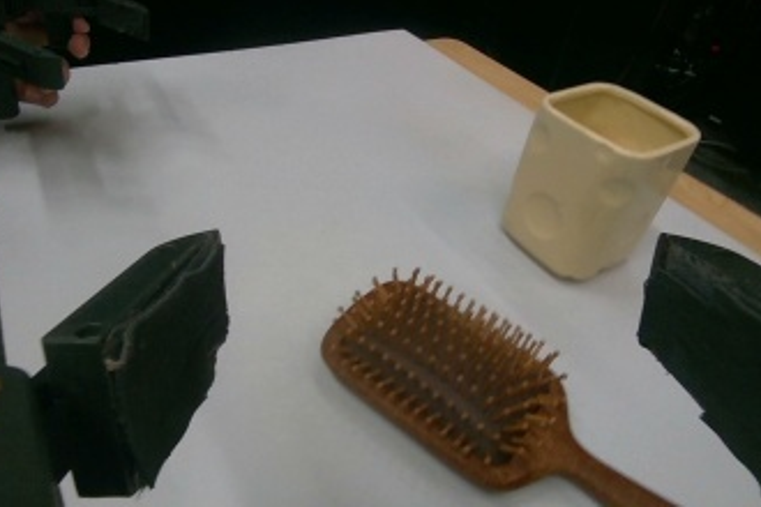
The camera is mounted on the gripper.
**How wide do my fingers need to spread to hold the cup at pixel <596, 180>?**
9.9 centimetres

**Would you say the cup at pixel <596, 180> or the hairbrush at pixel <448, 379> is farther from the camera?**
The cup

